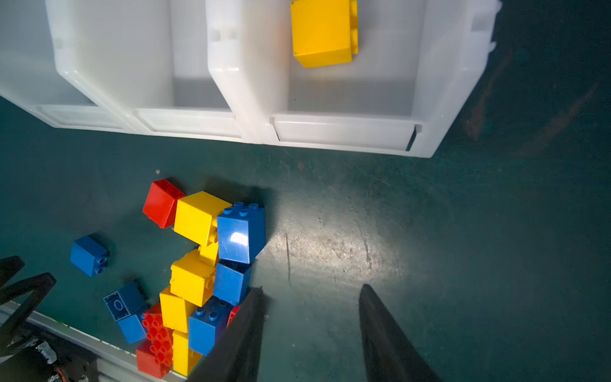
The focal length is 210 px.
1. From the camera's view, to catch the yellow lego near 325,20 before it topples sideways into the blue brick near 208,319, put the support on its left or right side?
Left.
2. Using top-left origin pixel coordinates, which of the yellow lego near 325,20 or the blue lego near 240,223 has the minimum vertical coordinate?
The yellow lego.
3. If this photo were turned upside down, which would then appear higher in it: the yellow lego near 325,20 or the blue brick near 208,319?
The blue brick.
4. An arrow drawn on the photo from the yellow lego near 325,20 to the blue brick near 208,319 points which way horizontally, right or left?
Left.
5. If the gripper always grabs whichever remaining object is closest to the camera, would it grab the yellow lego near 325,20 later than the blue brick near 208,319?
No.
